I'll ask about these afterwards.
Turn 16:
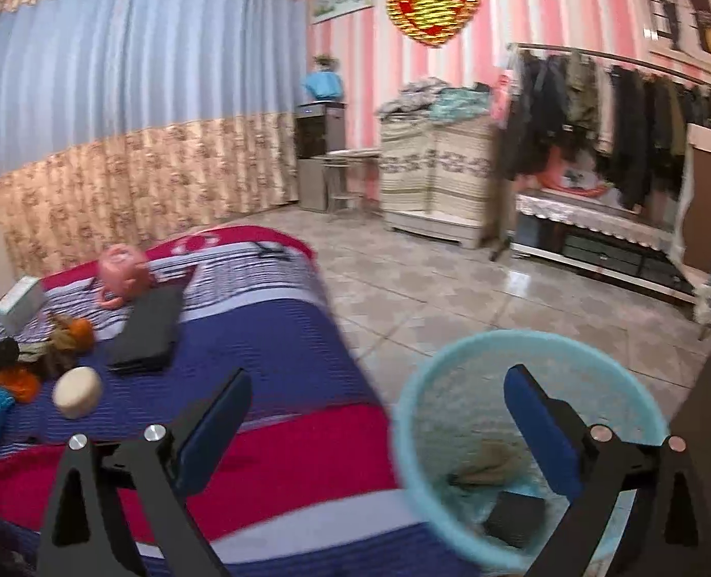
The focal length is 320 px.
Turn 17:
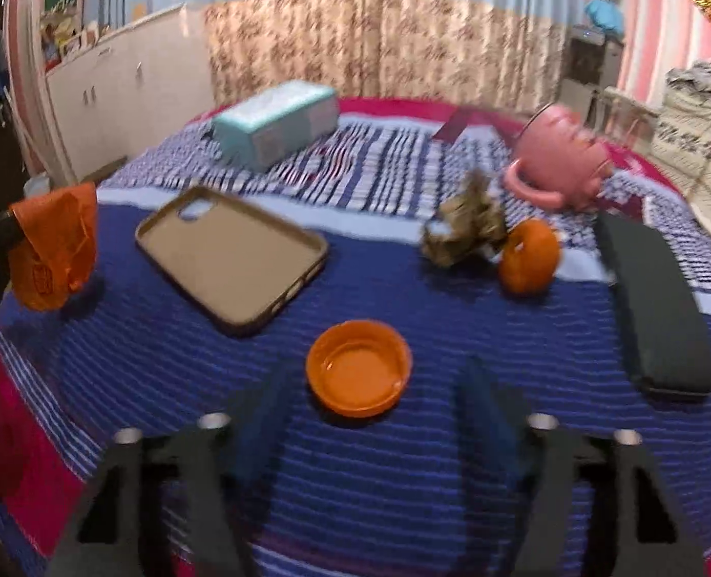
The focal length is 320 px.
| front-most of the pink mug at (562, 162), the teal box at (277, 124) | pink mug |
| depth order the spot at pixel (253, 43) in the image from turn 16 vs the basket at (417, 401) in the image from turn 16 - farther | spot at pixel (253, 43) in the image from turn 16 |
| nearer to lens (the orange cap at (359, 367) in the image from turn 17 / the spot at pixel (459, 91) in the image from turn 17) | orange cap at (359, 367) in the image from turn 17 |
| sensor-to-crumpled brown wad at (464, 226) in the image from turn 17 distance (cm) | 15 |
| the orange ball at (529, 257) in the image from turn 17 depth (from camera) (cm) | 14 |
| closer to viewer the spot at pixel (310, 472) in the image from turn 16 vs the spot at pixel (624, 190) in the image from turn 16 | spot at pixel (310, 472) in the image from turn 16 |
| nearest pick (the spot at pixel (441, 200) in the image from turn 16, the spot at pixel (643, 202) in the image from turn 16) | spot at pixel (643, 202) in the image from turn 16 |
